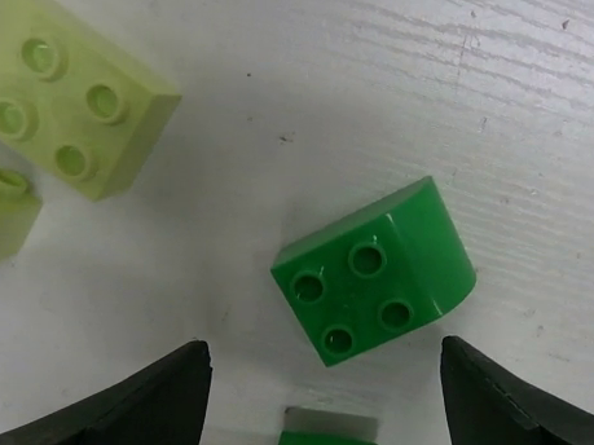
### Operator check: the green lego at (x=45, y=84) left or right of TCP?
left

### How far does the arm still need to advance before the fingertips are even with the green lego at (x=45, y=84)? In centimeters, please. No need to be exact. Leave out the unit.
3

